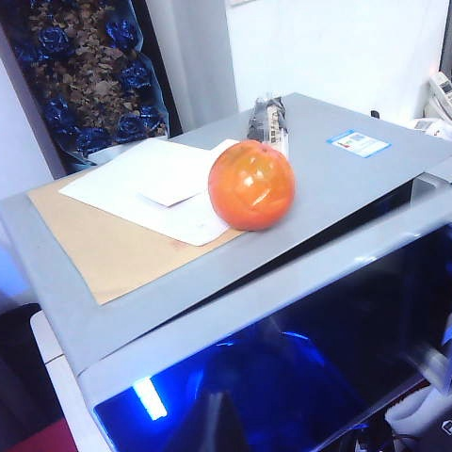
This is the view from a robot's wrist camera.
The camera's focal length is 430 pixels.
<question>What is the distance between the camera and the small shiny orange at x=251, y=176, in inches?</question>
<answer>Approximately 13.6 inches.</answer>
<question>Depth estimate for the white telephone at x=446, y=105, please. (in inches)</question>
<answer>40.8 inches.</answer>
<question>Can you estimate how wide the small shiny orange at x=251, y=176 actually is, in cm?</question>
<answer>Around 7.4 centimeters across.</answer>
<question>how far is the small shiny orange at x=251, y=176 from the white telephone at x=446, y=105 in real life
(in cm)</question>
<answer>I get 86.9 centimeters.</answer>
